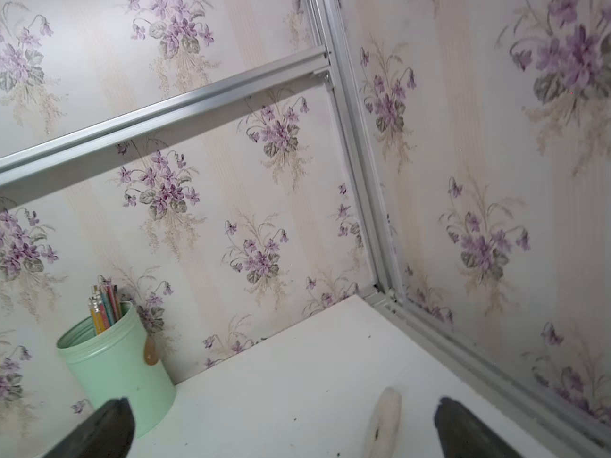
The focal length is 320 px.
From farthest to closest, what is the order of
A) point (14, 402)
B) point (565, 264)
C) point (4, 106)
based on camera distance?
point (14, 402) > point (4, 106) > point (565, 264)

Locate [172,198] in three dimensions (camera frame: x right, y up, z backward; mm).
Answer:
(-213, 45, -486)

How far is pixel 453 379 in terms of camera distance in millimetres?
380

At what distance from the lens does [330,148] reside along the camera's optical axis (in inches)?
22.38

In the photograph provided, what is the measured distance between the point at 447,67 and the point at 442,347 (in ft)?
1.119

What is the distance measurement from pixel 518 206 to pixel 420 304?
0.892 ft

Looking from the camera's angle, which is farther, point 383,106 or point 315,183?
point 315,183

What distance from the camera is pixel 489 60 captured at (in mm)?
329

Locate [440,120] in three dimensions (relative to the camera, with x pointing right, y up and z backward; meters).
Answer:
(0.160, 0.122, -0.406)

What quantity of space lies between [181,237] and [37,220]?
0.670ft

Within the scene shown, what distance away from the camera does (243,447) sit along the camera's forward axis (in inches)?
14.46

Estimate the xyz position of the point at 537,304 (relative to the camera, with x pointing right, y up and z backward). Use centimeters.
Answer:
(25.0, -7.8, -37.4)

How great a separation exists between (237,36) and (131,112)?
19.2cm

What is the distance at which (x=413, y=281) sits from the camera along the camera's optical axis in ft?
1.895

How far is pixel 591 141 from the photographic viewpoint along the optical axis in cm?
27.7

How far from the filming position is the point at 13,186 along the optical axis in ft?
1.327

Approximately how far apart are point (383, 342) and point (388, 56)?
367mm

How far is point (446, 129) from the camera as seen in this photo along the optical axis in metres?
0.402

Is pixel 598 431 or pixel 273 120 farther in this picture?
pixel 273 120

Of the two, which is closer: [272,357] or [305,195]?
[272,357]

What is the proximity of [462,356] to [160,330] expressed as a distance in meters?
0.465

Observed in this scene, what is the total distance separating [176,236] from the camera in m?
0.497

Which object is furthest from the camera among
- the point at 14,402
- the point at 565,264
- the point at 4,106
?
the point at 14,402
